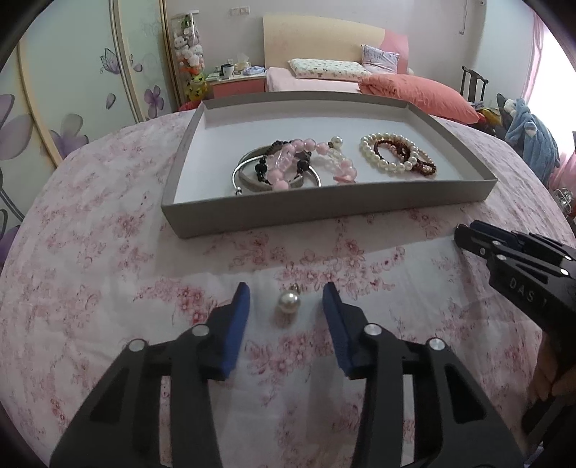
**From this vantage point, how far off is the loose pearl earring seen at (288, 301), in cm?**
The camera is 11.9 centimeters from the loose pearl earring seen at (288, 301).

**the depth at the point at (427, 349), in cm?**
I'd estimate 6.1 centimeters.

**Quick one: depth of the point at (200, 242), in cm?**
Close to 14.9 centimeters.

**Which has more distance from the camera: the point at (462, 229) or the point at (119, 318)?**
the point at (462, 229)

**Determine the distance from the point at (200, 242) to the loose pearl earring seen at (288, 301). Report lengths in cm.**
It's about 7.6 centimeters.

**Report the point-to-point distance between the point at (462, 229) and the point at (427, 349). Report lengths in cm.**
12.9 centimeters or so.

